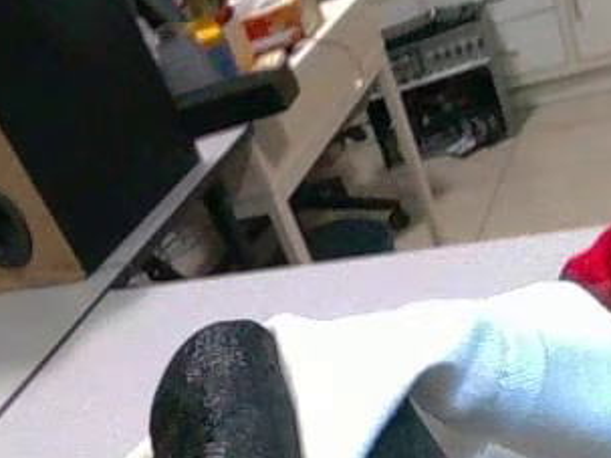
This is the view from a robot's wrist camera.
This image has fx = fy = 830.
Question: How far does the cloth at pixel column 509, row 390 sit from the spot at pixel column 537, row 406? No need to be exact. Write numbers in words.
Answer: Six millimetres

Question: Straight-line distance, the spot at pixel column 553, row 321 to the spot at pixel column 553, row 456? No need to be exact. Write numbers in words.
Answer: Nineteen millimetres

Question: What's the distance to the spot at pixel column 220, row 7 from the camera position? No need to be exact. Write numbers in words.
Answer: One thousand two hundred twenty-four millimetres

Question: Judging from the image, how far is the spot at pixel column 156, row 454 from the spot at pixel column 115, row 13? No need to be exact. Write numbers in words.
Answer: Nine hundred thirty millimetres

Question: Under 700 millimetres from the camera, the spot at pixel column 115, row 13?
Answer: Nope

